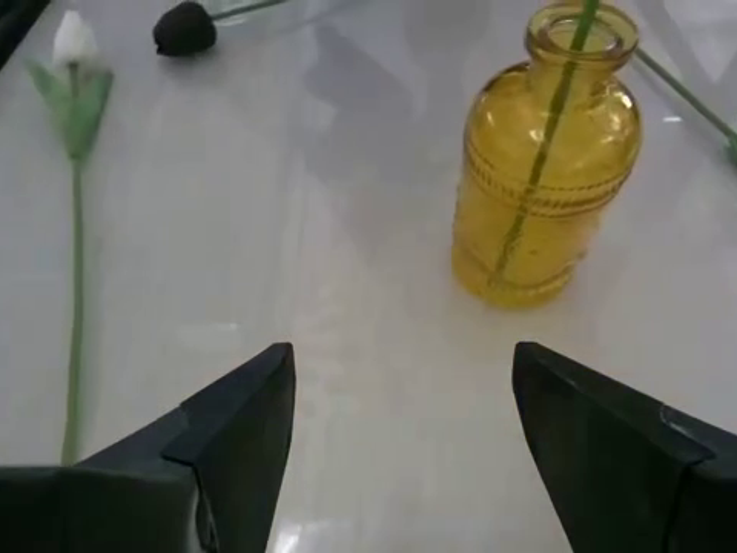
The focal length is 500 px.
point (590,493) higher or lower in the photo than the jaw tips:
lower
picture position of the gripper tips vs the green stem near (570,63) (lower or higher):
lower
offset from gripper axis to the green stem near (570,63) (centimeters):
6.0 to the right, then 6.7 up
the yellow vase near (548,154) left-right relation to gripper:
right
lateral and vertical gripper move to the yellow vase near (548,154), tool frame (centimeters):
5.8 to the right, then 3.8 up
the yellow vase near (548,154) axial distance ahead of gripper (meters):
0.085
